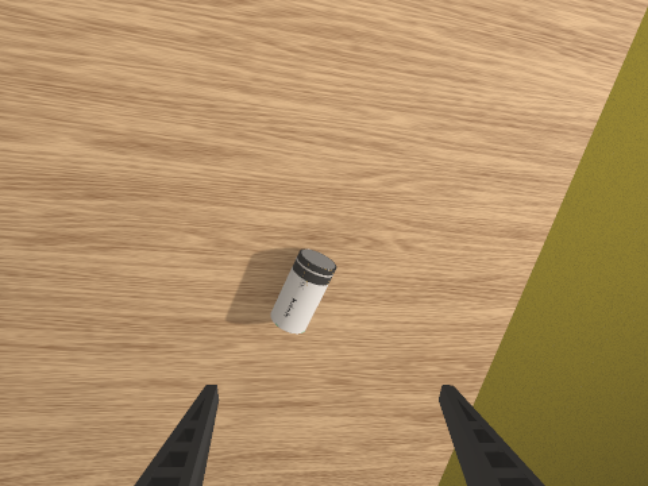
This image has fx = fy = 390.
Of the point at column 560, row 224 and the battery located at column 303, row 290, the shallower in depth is the battery located at column 303, row 290.
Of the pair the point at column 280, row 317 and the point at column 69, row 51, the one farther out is the point at column 280, row 317.
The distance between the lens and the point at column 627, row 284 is 53.4 in.
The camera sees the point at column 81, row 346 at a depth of 9.8 in.
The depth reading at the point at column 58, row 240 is 8.6 in.
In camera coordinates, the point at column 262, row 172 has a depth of 9.0 in.
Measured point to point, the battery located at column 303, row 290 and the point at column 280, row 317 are 1.0 in apart.
